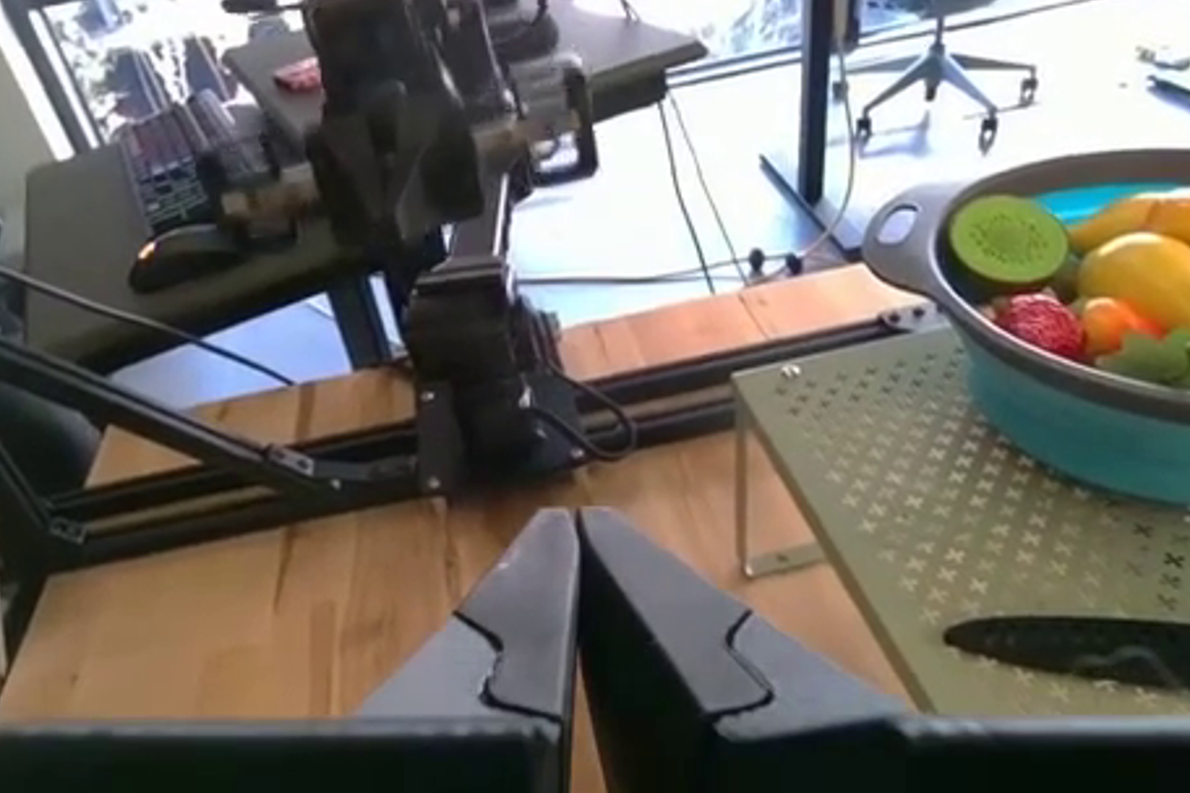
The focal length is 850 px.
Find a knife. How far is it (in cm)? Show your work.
Pixel: (1152, 653)
Edge pixels: (1131, 682), (1139, 620)
Apparent span = √((1139 - 1131)² + (682 - 620)²) = 63 px
Real span ≈ 2.2 cm
Depth = focal length · real span / apparent span = 850 · 2.2 / 63 = 29.7 cm
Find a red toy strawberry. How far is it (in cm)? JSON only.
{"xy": [1029, 314], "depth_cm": 32.4}
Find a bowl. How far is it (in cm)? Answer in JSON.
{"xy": [1186, 447], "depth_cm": 29.2}
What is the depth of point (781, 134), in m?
3.037
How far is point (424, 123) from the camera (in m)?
0.365
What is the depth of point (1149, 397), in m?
0.277
